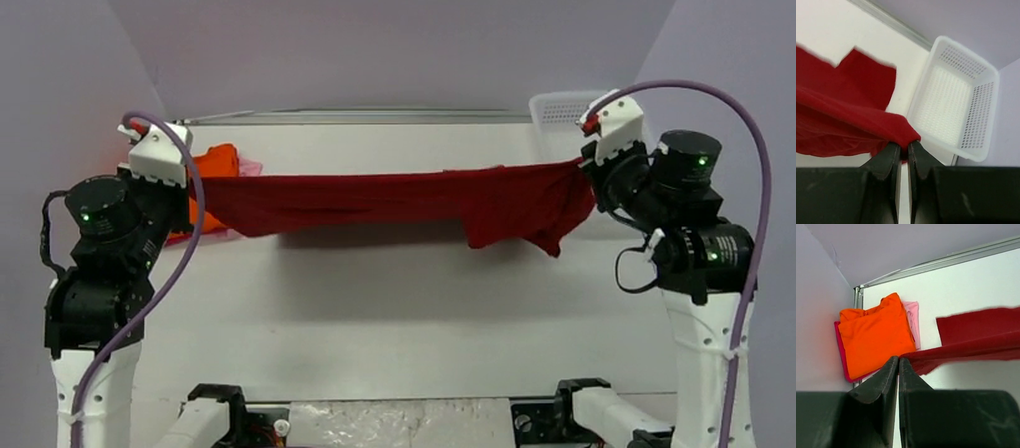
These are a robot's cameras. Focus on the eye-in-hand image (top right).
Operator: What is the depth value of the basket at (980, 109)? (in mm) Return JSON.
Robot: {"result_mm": 631}
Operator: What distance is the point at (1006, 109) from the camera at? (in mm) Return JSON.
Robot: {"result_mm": 569}
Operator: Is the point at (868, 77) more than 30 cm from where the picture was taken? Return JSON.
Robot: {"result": true}
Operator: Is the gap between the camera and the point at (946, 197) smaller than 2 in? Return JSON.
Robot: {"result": true}
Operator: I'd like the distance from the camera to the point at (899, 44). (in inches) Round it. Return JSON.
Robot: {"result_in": 26}
